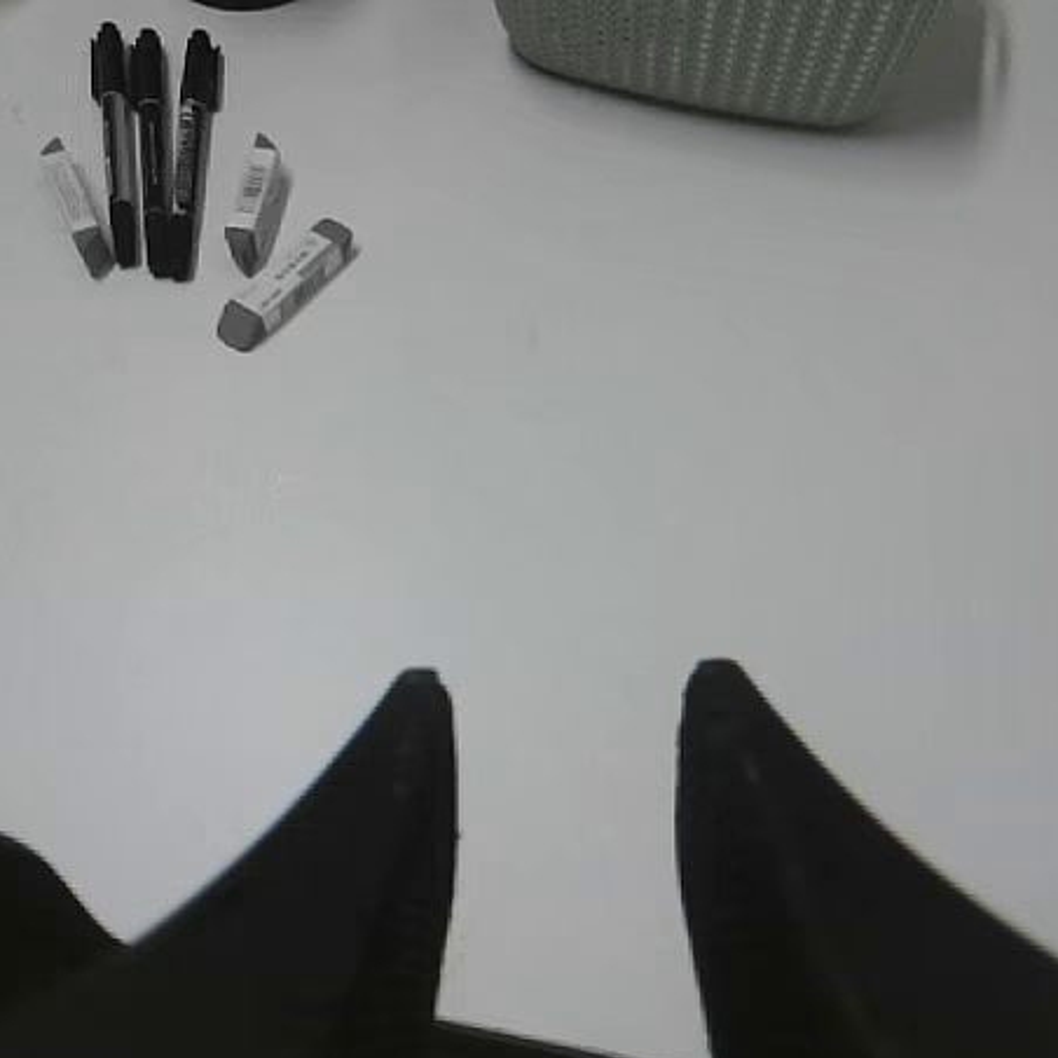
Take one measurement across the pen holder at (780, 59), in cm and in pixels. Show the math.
Real size ≈ 15.5 cm
Edge pixels: (530, 63), (907, 63)
Size in the image = 907 − 530 = 377 px
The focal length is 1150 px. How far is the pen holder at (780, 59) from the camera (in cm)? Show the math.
Depth = focal length × real size ÷ size in the image = 1150 × 15.5 ÷ 377 = 47.3 cm
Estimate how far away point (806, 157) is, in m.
0.476
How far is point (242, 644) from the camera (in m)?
0.351
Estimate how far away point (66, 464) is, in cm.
38.1
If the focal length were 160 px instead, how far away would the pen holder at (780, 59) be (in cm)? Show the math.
Depth = focal length × real size ÷ size in the image = 160 × 15.5 ÷ 377 = 6.6 cm
